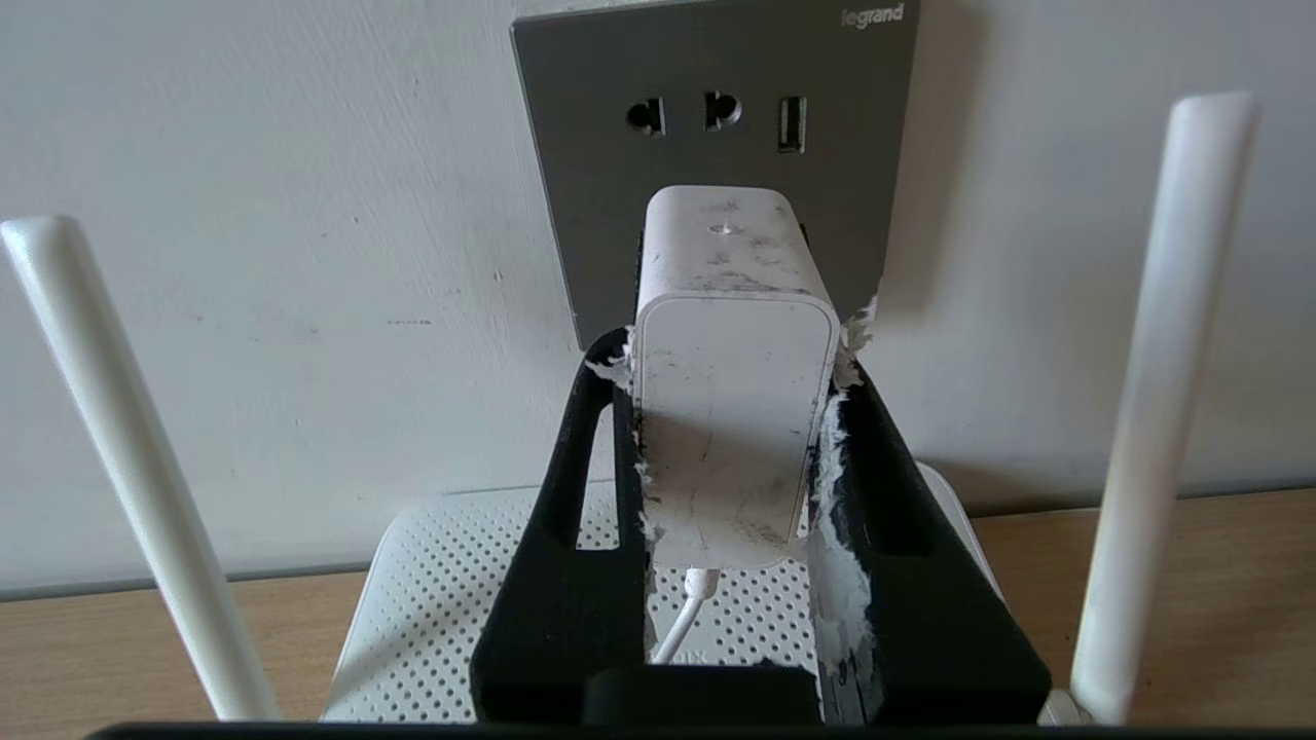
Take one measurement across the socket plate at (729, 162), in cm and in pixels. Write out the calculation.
True span ≈ 8.7 cm
Opposite edges: (543, 182), (901, 144)
Span in pixels = √((901 − 543)² + (182 − 144)²) = 360 px
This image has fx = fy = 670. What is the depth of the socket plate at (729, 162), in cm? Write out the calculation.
Distance = focal length × true span / span in pixels = 670 × 8.7 / 360 = 16.2 cm
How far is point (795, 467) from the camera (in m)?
0.107
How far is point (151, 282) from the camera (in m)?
0.183
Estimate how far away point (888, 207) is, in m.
0.172
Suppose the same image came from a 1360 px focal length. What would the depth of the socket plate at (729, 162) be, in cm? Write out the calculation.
Distance = focal length × true span / span in pixels = 1360 × 8.7 / 360 = 32.9 cm
